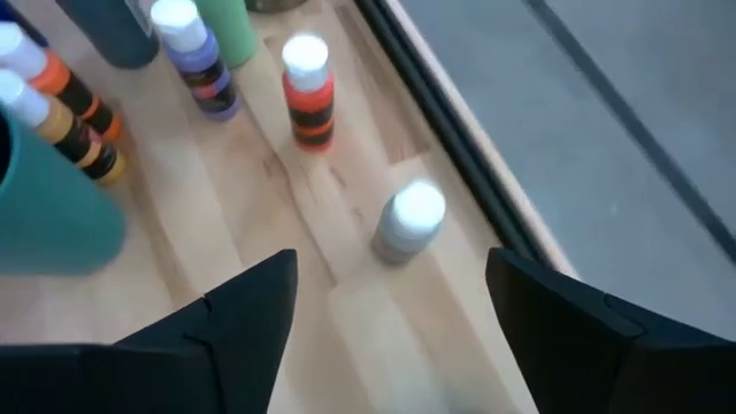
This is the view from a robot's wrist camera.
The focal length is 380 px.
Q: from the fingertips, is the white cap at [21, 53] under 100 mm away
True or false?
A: false
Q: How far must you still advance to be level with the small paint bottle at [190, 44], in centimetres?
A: 15.7 cm more.
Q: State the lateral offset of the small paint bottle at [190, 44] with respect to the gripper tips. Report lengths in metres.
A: Close to 0.121 m left.
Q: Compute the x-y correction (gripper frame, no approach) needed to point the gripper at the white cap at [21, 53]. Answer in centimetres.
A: Move the gripper 20.6 cm left and 6.1 cm up.
